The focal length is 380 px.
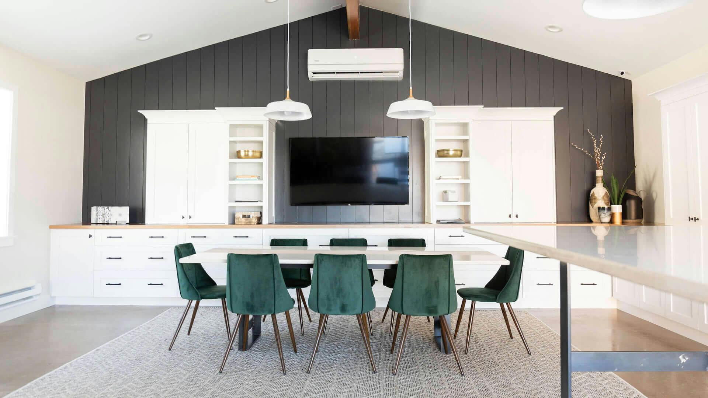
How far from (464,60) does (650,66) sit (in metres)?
1.96

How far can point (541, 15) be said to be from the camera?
148 inches

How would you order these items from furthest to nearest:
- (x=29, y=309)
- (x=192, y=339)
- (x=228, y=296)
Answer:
(x=29, y=309) → (x=192, y=339) → (x=228, y=296)

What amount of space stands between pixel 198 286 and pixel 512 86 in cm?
420

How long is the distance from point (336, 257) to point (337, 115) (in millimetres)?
2623

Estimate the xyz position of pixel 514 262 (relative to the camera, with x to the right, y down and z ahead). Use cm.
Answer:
(124, 49, 289)

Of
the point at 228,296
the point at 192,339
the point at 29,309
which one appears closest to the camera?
the point at 228,296

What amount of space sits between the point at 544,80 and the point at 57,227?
5.96 metres

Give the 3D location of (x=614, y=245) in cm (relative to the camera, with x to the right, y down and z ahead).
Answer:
(61, 11, 88)

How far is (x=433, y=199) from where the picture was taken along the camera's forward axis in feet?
14.2

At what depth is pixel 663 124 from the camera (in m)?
3.44

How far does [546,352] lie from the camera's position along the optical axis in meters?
2.83

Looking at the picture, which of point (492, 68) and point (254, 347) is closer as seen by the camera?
point (254, 347)

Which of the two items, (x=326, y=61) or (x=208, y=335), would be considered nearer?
(x=208, y=335)

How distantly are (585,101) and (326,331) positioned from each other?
4090 millimetres

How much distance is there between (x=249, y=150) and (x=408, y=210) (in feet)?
6.72

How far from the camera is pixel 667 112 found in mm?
3383

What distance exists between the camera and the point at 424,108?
2.84 metres

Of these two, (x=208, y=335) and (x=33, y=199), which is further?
(x=33, y=199)

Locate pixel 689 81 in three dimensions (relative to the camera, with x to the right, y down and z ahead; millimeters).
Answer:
(2740, -960, 3068)

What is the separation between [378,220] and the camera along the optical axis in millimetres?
4645

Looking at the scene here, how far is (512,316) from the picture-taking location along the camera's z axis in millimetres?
2984

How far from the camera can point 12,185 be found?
376 centimetres
